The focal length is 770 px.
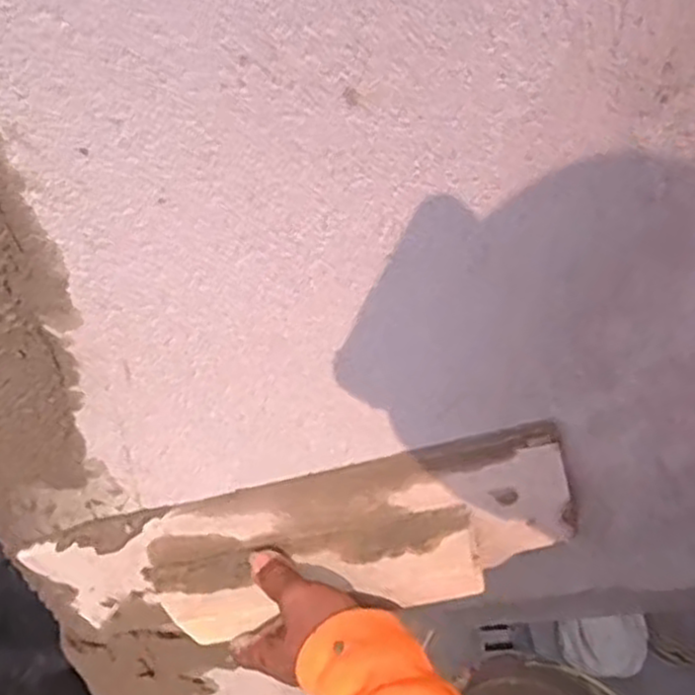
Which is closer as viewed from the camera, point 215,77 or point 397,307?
point 215,77

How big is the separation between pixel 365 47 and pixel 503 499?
356 mm

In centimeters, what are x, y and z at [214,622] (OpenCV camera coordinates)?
(-9.6, 20.0, 55.4)

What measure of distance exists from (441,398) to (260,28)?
10.55 inches

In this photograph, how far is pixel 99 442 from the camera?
1.618 feet

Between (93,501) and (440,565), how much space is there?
250 mm

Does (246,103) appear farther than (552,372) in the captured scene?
No

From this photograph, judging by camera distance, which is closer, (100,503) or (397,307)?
(397,307)

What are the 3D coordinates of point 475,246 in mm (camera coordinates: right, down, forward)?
(64, -50, 382)

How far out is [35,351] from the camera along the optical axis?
417 millimetres

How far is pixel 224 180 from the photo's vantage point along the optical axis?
0.340m

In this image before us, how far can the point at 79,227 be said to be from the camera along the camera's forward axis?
354 mm

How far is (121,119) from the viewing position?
0.311m

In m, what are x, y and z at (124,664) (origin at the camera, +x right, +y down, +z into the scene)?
(-0.240, 0.343, 0.824)

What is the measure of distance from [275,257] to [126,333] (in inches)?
3.82

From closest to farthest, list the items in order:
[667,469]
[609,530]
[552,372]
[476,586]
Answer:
[552,372], [476,586], [667,469], [609,530]

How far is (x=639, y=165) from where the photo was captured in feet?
1.150

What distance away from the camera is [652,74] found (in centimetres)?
31.2

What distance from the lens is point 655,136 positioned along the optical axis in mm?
338

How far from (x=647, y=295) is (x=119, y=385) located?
30.5 centimetres

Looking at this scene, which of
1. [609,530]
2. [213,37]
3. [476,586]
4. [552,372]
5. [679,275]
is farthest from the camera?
[609,530]

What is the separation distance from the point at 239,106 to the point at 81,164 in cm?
7.4

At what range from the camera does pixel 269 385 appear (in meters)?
0.460
